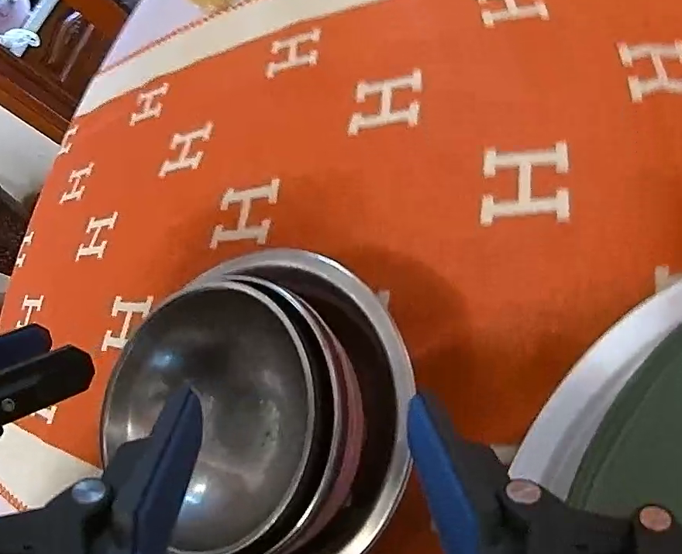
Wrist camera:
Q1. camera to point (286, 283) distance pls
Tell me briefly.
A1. Depth: 202 mm.

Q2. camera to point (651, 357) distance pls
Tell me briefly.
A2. Depth: 130 mm.

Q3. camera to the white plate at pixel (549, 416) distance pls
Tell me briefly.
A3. Depth: 165 mm.

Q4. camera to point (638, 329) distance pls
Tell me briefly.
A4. Depth: 160 mm.

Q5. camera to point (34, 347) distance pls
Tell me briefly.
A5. Depth: 202 mm.

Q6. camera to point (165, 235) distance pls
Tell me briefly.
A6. Depth: 331 mm.

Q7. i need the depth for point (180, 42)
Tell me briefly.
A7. Looks like 456 mm.

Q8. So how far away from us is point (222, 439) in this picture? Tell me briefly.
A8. 179 mm or so.

